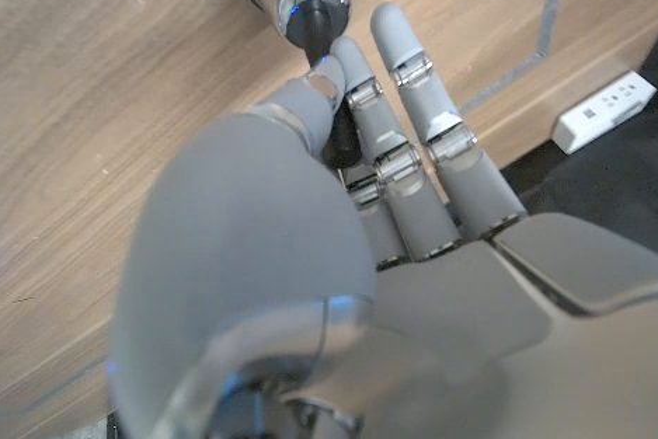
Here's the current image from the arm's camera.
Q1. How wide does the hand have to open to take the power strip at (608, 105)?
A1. ~6.6 centimeters

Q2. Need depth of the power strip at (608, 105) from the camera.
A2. ~53.8 centimeters

